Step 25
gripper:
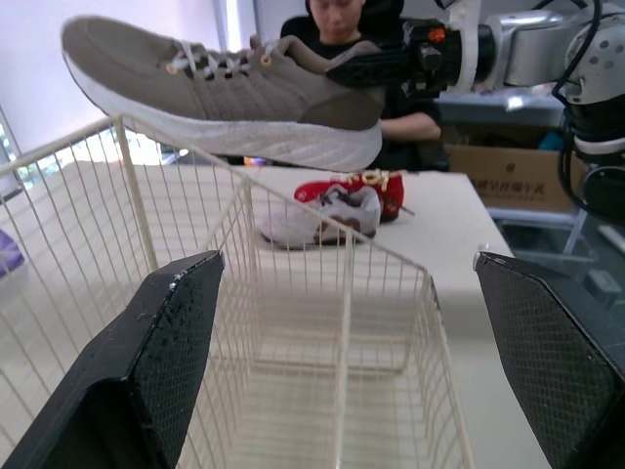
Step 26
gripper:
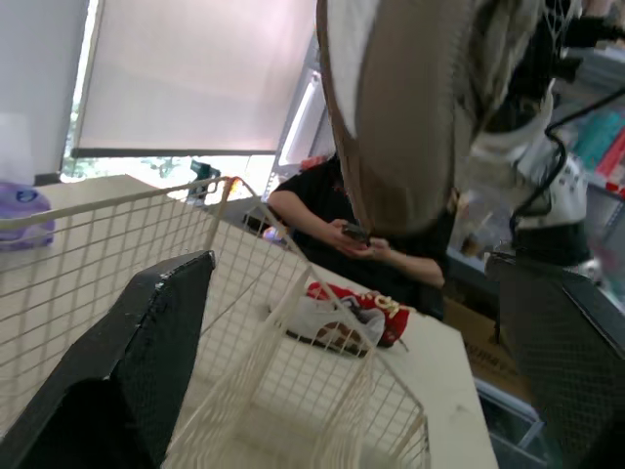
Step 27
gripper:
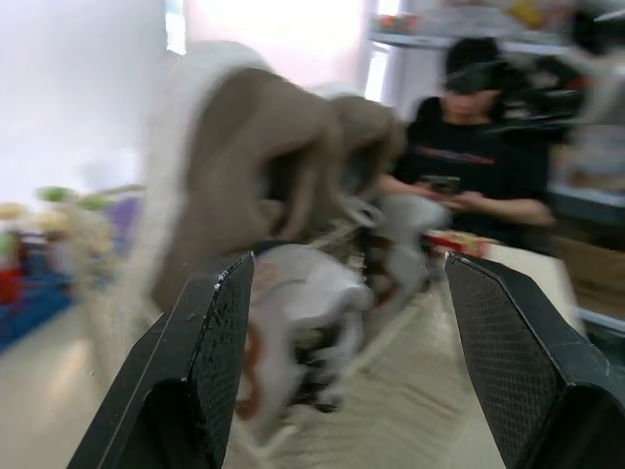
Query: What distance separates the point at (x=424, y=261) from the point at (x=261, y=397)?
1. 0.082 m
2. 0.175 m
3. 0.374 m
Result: 2
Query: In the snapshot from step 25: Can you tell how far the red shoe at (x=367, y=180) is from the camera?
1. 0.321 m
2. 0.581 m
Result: 2
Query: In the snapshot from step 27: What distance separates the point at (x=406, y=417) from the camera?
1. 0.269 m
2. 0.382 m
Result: 2
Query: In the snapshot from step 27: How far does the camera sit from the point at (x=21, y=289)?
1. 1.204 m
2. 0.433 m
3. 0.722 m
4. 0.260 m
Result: 2
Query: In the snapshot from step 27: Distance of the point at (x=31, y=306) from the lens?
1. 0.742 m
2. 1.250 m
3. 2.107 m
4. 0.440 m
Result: 4
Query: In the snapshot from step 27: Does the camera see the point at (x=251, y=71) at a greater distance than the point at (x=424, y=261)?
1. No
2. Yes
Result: 1
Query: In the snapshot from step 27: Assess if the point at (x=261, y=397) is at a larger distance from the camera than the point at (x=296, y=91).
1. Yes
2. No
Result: 2
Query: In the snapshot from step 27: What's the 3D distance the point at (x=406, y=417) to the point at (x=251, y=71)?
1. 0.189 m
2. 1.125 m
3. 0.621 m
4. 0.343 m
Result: 4
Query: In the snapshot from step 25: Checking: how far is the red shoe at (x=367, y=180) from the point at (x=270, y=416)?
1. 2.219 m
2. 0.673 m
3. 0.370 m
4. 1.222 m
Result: 3
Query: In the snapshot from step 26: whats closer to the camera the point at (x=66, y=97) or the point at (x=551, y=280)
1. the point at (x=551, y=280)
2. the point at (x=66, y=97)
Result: 1
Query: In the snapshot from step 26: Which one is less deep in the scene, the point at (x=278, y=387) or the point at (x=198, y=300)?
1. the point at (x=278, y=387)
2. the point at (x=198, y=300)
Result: 2
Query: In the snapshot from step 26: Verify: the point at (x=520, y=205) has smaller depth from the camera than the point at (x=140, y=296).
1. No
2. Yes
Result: 1
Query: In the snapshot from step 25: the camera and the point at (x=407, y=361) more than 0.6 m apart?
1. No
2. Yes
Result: 1
